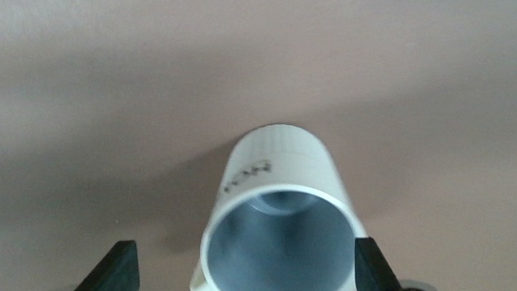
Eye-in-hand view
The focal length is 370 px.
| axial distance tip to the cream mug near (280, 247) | 64 mm |
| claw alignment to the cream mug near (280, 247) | Right: 16 mm and down: 34 mm |
